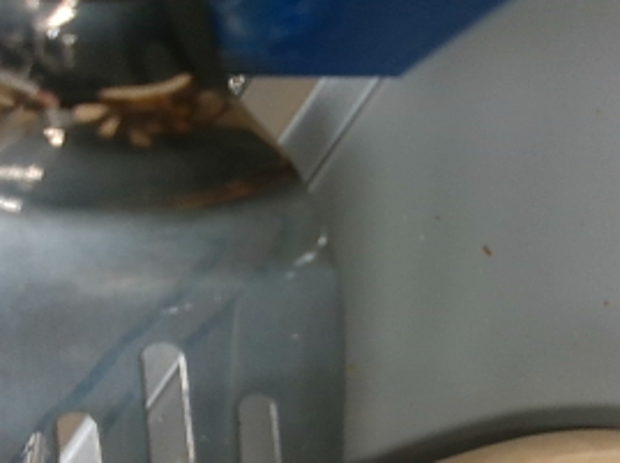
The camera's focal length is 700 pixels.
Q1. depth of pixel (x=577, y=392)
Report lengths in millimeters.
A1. 155mm

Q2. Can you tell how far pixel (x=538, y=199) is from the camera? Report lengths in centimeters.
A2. 14.1cm

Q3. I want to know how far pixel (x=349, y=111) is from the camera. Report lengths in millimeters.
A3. 129mm

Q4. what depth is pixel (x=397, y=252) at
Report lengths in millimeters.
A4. 138mm

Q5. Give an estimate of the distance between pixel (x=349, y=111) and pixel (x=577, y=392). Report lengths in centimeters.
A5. 8.2cm

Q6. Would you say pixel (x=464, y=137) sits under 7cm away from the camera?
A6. no

